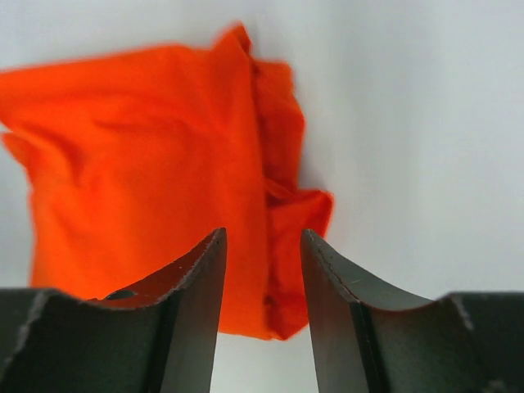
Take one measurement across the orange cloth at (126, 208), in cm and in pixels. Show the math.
True size ≈ 19.4 cm
Edges: (34, 227), (297, 175)
Size in pixels = √((297 − 34)² + (227 − 175)²) = 268 px
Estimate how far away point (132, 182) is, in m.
0.21
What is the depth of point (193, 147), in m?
0.20
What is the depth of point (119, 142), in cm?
21.1
